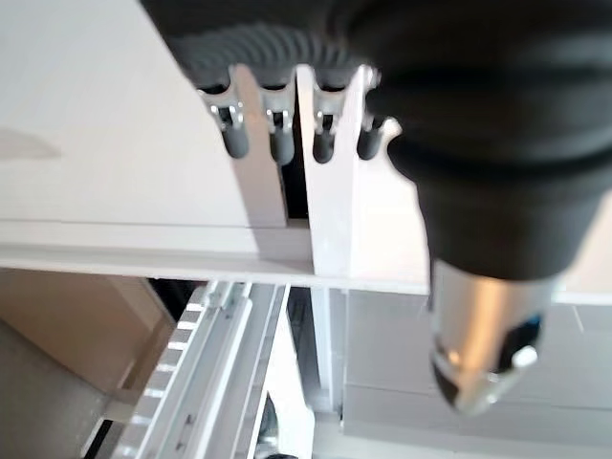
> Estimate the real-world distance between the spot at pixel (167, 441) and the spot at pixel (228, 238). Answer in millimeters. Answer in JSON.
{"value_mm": 212}
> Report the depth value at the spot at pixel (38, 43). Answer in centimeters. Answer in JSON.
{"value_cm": 23.5}
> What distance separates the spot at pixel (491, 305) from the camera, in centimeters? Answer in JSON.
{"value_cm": 7.3}
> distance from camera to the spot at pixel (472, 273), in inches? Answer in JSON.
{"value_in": 2.8}
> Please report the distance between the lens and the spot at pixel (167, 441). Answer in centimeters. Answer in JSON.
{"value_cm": 29.1}
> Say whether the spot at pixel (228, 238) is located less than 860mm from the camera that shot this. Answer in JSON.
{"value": true}
